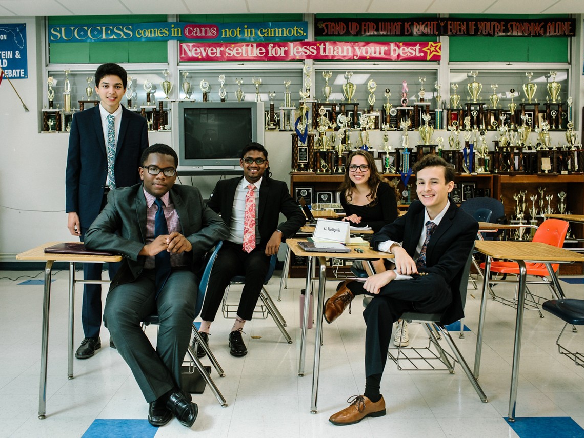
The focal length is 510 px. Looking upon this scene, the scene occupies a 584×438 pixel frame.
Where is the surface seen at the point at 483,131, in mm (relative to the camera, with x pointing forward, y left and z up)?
(5958, -2241, 1028)

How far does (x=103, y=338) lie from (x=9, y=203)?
3448 millimetres

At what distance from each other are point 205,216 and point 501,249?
1.50 meters

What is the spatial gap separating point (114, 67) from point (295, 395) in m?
2.07

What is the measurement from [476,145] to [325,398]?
445cm

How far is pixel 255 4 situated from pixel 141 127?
304 cm

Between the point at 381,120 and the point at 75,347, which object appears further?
the point at 381,120

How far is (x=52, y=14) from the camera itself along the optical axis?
18.6 feet

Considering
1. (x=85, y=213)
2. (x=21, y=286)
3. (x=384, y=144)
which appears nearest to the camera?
(x=85, y=213)

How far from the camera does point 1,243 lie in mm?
5983

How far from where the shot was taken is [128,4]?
17.7ft

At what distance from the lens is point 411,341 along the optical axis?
11.0ft

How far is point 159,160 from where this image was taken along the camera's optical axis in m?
2.42

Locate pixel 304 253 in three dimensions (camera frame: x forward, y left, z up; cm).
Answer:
(236, -6, -16)

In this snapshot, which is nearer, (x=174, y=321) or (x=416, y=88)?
(x=174, y=321)

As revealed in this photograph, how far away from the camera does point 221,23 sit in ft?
19.8

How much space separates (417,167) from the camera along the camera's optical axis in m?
2.56

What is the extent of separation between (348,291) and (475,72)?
4.29 meters

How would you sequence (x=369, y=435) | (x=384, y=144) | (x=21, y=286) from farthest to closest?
(x=384, y=144) → (x=21, y=286) → (x=369, y=435)

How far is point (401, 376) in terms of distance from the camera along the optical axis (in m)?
2.74

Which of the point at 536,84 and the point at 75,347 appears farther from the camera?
the point at 536,84

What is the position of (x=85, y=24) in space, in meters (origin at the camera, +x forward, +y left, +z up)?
(6.01, 2.45, 2.31)

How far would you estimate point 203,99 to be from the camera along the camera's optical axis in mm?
5782
